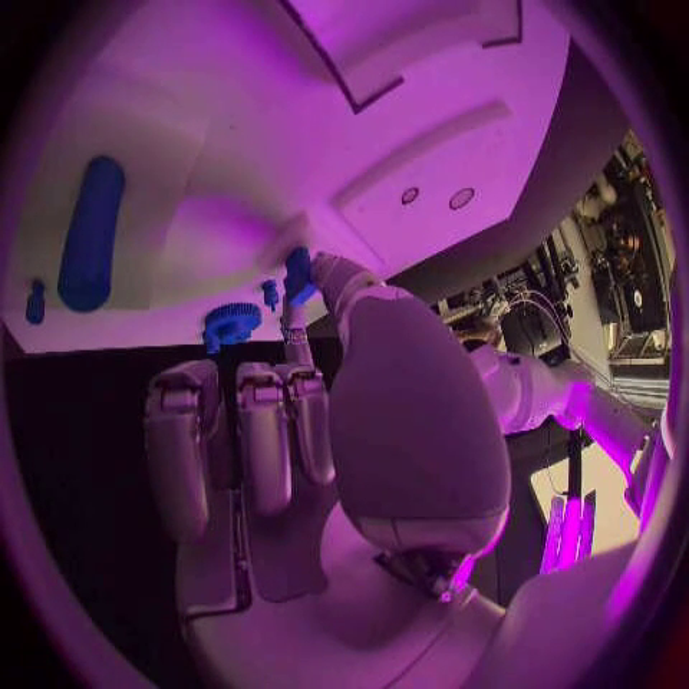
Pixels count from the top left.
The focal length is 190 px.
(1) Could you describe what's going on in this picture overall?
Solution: A robot hand with jointed fingers reaches toward a pale surface holding several blue parts, including a toothed gear and a long rounded piece. Everything nearby is bathed in purple light. Cluttered equipment and cables can be seen in the background on the right.
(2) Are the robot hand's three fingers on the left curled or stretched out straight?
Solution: Curled
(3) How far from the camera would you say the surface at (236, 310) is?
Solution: 17.1 centimeters
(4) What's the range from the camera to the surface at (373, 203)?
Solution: 10.7 centimeters
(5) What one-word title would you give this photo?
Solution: Robotics
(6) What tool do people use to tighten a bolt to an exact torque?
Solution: A torque wrench
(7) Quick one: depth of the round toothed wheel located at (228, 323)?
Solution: 17.6 centimeters
